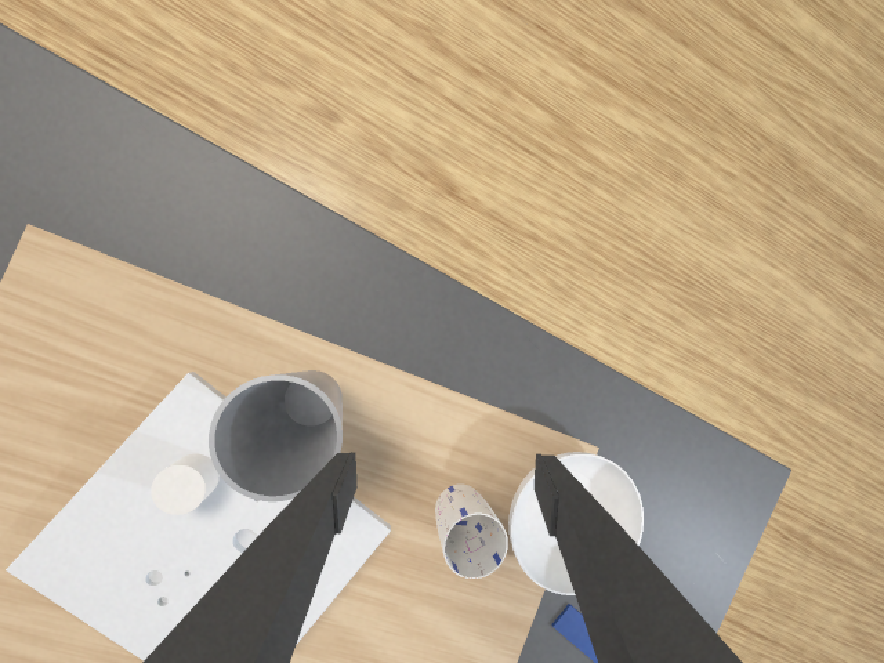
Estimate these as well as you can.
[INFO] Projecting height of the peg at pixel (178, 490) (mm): 25
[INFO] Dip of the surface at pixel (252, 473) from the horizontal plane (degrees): 85
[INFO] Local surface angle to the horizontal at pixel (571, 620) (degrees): 0
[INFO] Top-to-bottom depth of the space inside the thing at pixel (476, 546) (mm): 58
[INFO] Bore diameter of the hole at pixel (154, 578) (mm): 12
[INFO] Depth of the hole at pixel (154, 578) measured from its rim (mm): 4
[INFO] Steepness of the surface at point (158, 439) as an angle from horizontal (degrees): 0
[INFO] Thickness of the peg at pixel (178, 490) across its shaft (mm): 35
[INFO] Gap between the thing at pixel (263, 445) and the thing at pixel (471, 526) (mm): 104
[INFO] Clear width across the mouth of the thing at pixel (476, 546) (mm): 45
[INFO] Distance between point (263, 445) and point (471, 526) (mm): 192
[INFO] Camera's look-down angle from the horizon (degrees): 81
